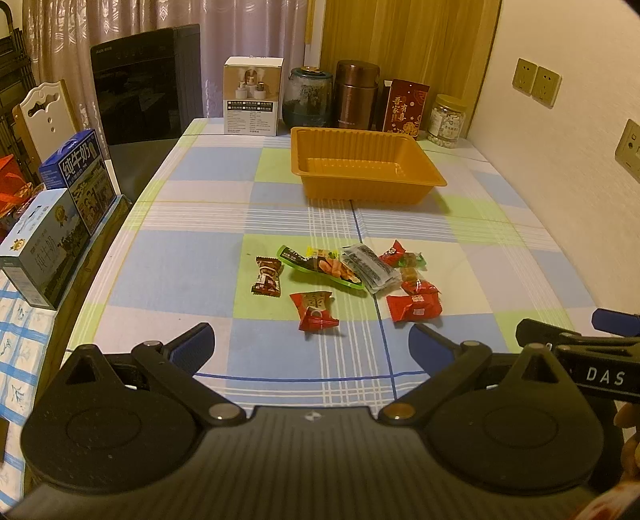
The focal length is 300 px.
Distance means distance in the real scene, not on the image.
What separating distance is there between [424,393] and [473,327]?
34.0 centimetres

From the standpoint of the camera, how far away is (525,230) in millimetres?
519

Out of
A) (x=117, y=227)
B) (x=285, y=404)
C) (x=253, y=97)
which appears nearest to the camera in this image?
(x=285, y=404)

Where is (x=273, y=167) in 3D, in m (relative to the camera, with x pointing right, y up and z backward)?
(-0.079, 0.171, -0.578)

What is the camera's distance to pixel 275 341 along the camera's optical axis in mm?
318

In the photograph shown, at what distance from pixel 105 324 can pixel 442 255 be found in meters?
0.488

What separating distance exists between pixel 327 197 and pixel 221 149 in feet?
0.951

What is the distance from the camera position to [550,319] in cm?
35.8

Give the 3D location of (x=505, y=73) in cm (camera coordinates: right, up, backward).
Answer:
(53.9, 50.6, -59.5)

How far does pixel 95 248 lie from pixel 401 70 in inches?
41.47

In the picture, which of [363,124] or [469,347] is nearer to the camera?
[469,347]

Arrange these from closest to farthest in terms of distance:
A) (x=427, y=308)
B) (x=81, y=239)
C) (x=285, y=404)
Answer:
(x=285, y=404)
(x=427, y=308)
(x=81, y=239)

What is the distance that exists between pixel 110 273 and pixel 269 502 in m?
0.420

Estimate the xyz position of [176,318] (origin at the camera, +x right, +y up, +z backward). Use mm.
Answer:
(-160, -76, -321)

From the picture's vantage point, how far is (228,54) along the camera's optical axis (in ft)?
4.247

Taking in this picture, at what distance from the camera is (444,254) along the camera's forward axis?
443 millimetres

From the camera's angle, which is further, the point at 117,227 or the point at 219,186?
the point at 117,227

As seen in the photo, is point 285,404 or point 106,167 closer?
point 285,404

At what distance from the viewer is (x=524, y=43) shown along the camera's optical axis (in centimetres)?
48.1

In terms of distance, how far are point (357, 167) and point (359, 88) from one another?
22.3 centimetres

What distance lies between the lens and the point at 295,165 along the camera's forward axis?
1.545 feet

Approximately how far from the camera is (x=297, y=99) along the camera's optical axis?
653mm

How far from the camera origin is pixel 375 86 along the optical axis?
65.3cm
